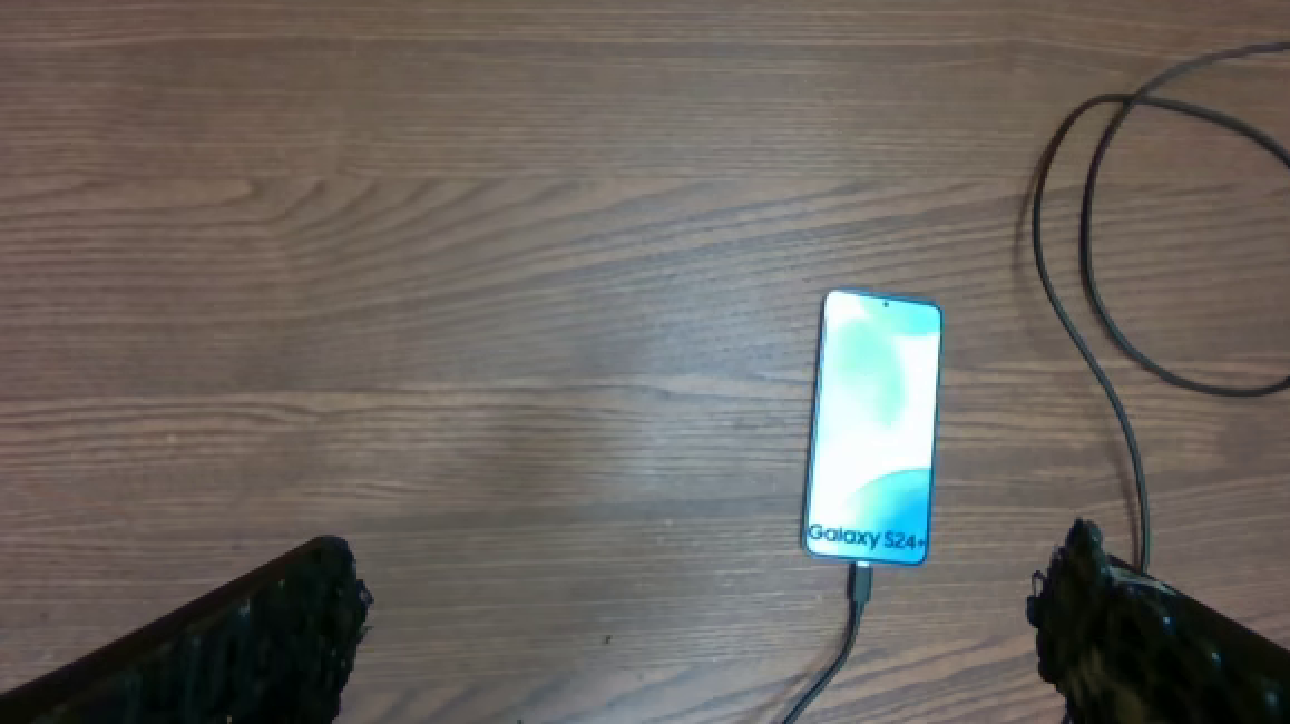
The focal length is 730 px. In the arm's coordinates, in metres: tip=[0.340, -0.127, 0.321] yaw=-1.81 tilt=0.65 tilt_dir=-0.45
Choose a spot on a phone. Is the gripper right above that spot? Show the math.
Phone: pixel (876, 424)
Spot straight below the gripper: (623, 481)
Error right in the image ≈ 0.149 m
Error up in the image ≈ 0.035 m
Image right, in the arm's axes = (cos(yaw), sin(yaw)) = (cos(-1.81), sin(-1.81)) = (-0.237, -0.972)
Image up, in the arm's axes = (-sin(yaw), cos(yaw)) = (0.972, -0.237)
Move = error right * image right + error up * image up = 0.149 * (-0.237, -0.972) + 0.035 * (0.972, -0.237) = (-0.001, -0.153) m
New position = tip + move = (0.340, -0.127) + (-0.001, -0.153) = (0.339, -0.280) m
Distance to move = sqrt((-0.001)^2 + (-0.153)^2) = 0.153 m
Lined up (within 0.02 m)? 0.153 >= 0.02, so no
